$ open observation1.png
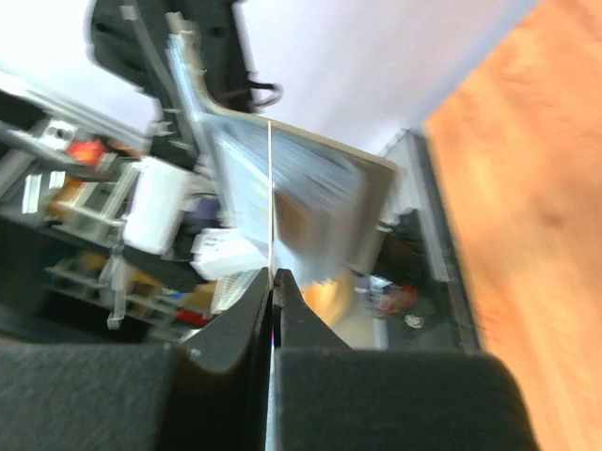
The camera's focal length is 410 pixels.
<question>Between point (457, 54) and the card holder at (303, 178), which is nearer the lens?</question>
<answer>The card holder at (303, 178) and point (457, 54) differ in depth, and the closer of them is the card holder at (303, 178).</answer>
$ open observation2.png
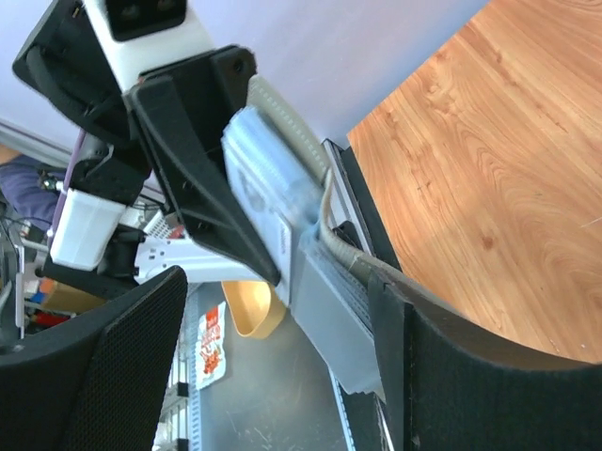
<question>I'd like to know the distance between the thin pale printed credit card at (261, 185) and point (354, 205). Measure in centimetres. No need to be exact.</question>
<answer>As the crow flies, the thin pale printed credit card at (261, 185) to point (354, 205) is 51 centimetres.</answer>
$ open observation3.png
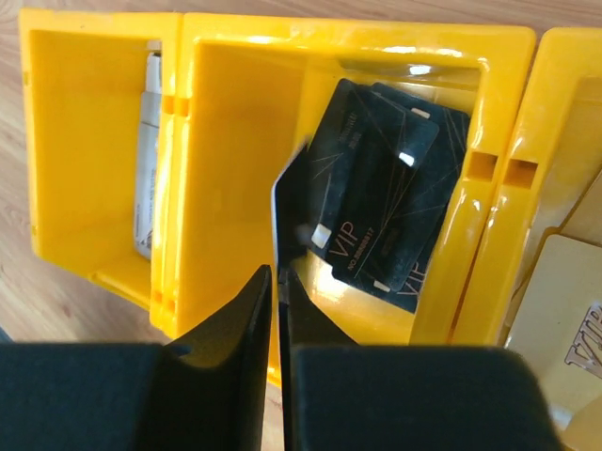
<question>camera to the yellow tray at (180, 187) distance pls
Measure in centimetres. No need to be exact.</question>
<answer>From the look of it, the yellow tray at (180, 187) is 17 centimetres from the camera.</answer>
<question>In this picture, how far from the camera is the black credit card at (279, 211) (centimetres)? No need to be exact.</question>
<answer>The depth of the black credit card at (279, 211) is 19 centimetres.</answer>
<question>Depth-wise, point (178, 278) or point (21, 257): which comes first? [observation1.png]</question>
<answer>From the camera's viewpoint, the closer of point (178, 278) and point (21, 257) is point (178, 278).</answer>
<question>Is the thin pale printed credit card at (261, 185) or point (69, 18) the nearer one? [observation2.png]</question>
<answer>Between the thin pale printed credit card at (261, 185) and point (69, 18), the lens is nearest to the thin pale printed credit card at (261, 185).</answer>
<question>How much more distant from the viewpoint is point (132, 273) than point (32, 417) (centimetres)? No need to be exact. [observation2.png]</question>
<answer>Relative to point (32, 417), point (132, 273) is further back by 46 centimetres.</answer>
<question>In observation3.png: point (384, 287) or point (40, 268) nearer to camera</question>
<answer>In the comparison between point (384, 287) and point (40, 268), the closer to the camera is point (384, 287).</answer>
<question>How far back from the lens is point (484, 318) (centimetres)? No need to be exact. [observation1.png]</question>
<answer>Point (484, 318) appears at a camera distance of 43 centimetres.</answer>
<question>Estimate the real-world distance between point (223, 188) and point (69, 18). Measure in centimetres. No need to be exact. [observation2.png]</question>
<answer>The segment joining point (223, 188) and point (69, 18) has a length of 15 centimetres.</answer>
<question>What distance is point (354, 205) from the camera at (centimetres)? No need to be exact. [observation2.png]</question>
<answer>Relative to the camera, point (354, 205) sits at a depth of 68 centimetres.</answer>
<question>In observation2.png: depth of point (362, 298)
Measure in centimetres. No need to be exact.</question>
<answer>Seen from the camera, point (362, 298) lies at a depth of 17 centimetres.</answer>
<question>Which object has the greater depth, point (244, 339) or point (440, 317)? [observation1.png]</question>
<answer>Ranking point (244, 339) and point (440, 317) by depth, the farther comes out as point (440, 317).</answer>
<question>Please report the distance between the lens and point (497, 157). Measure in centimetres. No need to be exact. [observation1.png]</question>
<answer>The camera sees point (497, 157) at a depth of 52 centimetres.</answer>
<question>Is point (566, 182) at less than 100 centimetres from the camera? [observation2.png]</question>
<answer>yes</answer>
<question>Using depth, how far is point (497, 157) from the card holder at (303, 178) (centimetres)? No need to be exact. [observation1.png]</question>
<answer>The distance from point (497, 157) to the card holder at (303, 178) is 43 centimetres.</answer>
